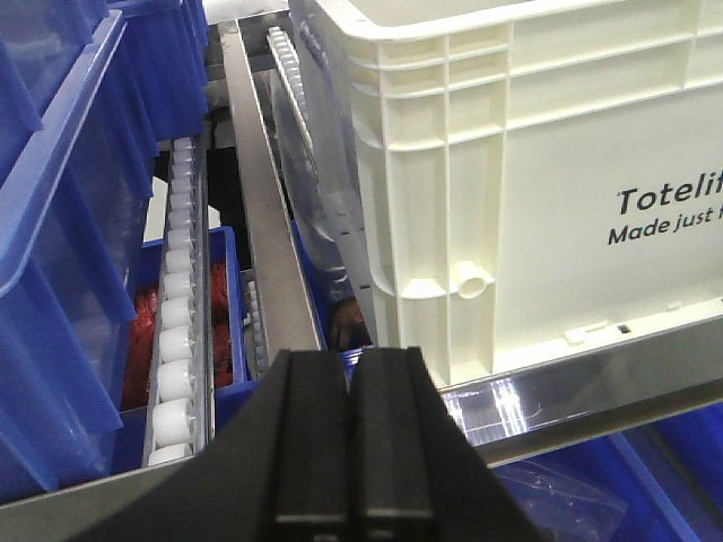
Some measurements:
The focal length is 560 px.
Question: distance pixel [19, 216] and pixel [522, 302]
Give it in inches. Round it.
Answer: ~11 inches.

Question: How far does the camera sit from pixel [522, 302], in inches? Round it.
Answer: ~13 inches.

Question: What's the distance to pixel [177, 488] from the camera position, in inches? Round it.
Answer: ~3 inches.

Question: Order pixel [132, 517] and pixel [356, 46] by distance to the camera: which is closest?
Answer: Pixel [132, 517].

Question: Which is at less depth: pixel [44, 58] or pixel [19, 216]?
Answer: Pixel [19, 216].

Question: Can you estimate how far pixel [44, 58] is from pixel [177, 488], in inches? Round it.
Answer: ~16 inches.

